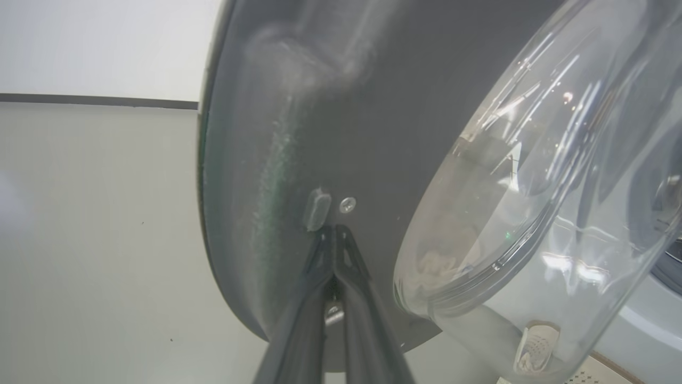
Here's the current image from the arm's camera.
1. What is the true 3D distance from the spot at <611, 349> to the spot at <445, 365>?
The distance is about 11.2in.
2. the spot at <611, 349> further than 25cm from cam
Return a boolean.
true
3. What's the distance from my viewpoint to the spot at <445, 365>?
The depth is 19.9in.
